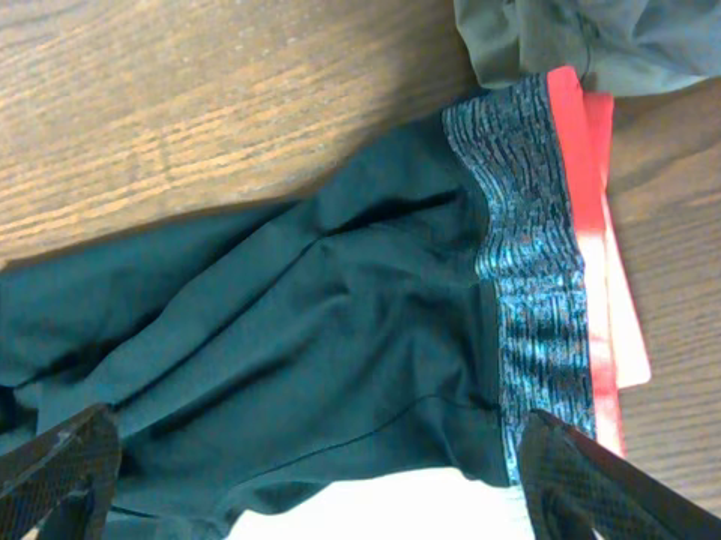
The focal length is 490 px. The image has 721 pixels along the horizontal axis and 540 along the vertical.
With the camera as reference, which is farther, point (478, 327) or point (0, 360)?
point (0, 360)

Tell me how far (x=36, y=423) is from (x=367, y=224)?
24.0 cm

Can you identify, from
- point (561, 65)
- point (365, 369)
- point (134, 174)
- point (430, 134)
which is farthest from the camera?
point (134, 174)

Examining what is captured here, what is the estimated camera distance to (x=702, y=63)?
18.3 cm

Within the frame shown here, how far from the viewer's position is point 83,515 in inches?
3.22

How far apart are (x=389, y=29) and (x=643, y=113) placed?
124 mm

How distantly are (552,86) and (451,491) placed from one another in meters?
0.199

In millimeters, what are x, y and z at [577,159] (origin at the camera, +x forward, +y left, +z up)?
(187, -80, 41)

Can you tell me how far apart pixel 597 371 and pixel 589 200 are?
68 millimetres

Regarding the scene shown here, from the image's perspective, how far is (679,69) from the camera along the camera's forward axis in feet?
0.638

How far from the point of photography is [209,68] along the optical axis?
0.853 ft

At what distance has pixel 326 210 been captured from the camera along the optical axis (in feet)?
0.796

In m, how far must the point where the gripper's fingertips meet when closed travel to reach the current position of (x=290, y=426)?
0.173

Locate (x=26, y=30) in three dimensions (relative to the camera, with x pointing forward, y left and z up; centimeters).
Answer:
(27.7, 20.3, 14.6)

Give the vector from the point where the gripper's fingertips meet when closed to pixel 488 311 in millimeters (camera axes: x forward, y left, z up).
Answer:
(134, -66, 16)

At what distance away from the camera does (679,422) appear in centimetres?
23.8

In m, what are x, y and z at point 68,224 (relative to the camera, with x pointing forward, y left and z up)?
(0.282, 0.178, 0.028)

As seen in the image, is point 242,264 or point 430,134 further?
point 242,264

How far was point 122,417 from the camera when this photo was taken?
26.7 cm

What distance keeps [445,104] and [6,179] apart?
26.9 centimetres

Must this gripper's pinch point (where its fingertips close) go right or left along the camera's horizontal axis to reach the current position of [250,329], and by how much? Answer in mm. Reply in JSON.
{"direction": "left", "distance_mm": 50}

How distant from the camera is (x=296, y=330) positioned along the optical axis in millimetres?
252

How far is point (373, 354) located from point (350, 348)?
0.47 inches

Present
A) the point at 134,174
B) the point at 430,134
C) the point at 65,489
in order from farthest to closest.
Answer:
the point at 134,174 → the point at 430,134 → the point at 65,489

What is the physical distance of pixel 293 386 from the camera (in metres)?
0.257

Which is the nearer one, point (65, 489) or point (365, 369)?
point (65, 489)

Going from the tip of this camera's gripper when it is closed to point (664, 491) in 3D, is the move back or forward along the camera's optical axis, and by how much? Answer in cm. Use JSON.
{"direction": "back", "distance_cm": 2.7}
